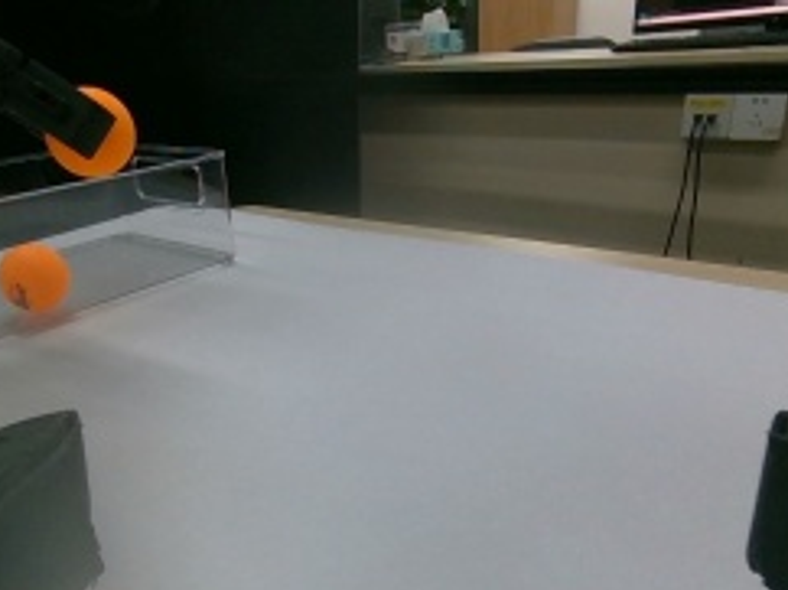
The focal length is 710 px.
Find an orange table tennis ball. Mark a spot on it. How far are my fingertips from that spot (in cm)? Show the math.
Where the fingertips would meet: at (409, 432), depth ≈ 11.2 cm
Orange table tennis ball: at (37, 272), depth ≈ 40.0 cm
Ahead = object depth - fingertip depth = 40.0 - 11.2 = 28.8 cm
Right of the fingertips ≈ -18.8 cm
Down from the fingertips ≈ -7.4 cm
Total distance = √(ahead² + right² + down²) = √(28.8² + (-18.8)² + (-7.4)²) = 35.2 cm
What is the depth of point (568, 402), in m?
0.295
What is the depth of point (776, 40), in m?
1.315
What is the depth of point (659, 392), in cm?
29.7
